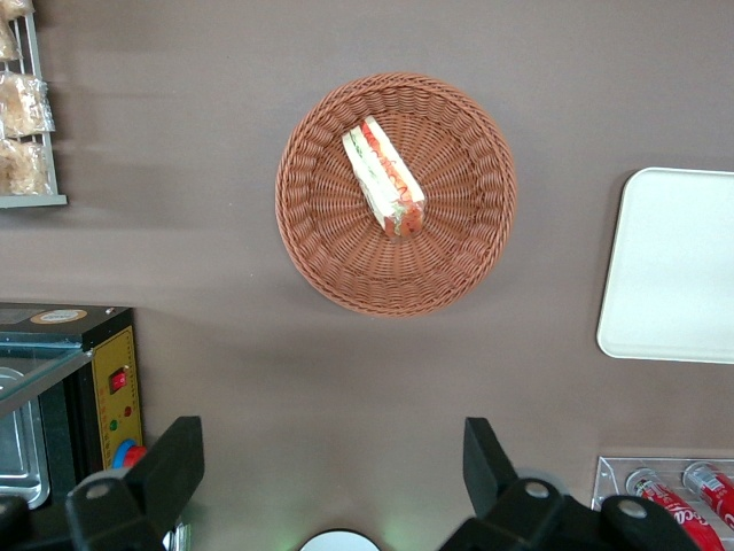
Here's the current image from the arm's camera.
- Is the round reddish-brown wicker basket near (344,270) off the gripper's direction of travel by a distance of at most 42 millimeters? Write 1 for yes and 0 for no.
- 1
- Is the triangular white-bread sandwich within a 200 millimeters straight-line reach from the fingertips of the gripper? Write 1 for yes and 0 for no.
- 0
